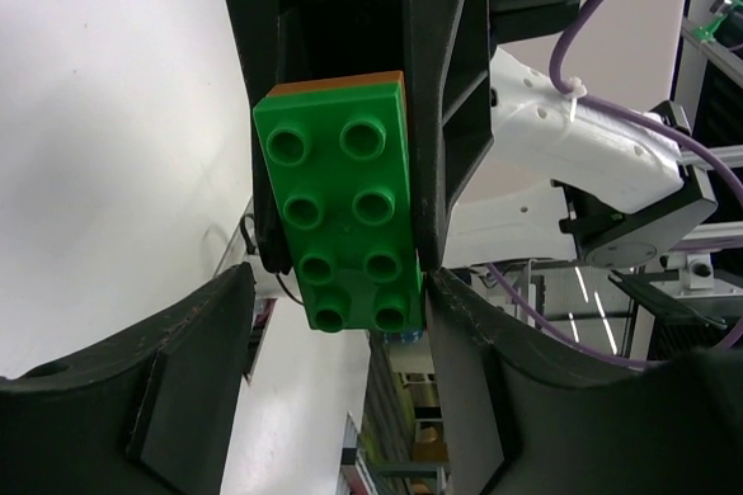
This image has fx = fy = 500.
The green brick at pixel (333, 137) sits 5.5 cm from the gripper's fingertips.
